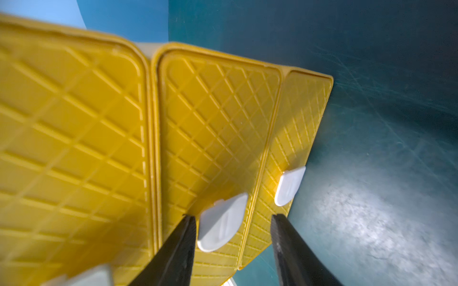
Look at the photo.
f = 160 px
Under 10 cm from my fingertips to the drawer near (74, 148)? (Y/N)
Y.
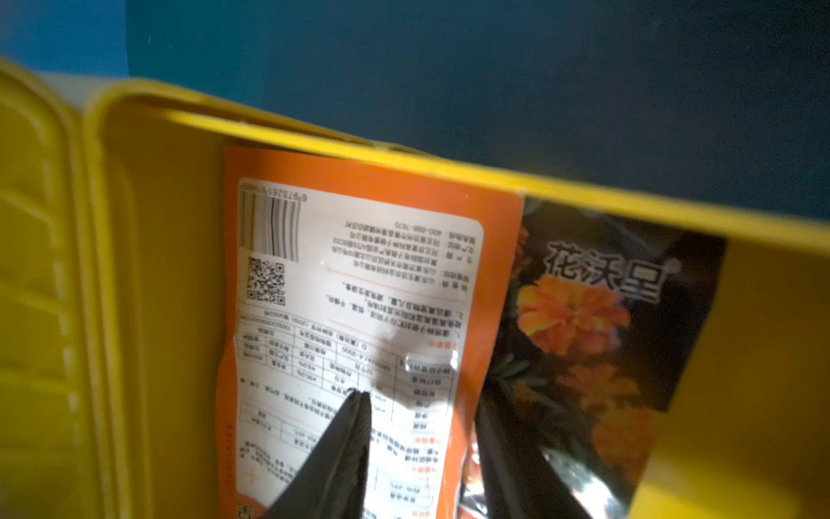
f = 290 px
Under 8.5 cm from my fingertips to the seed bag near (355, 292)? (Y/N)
Y.
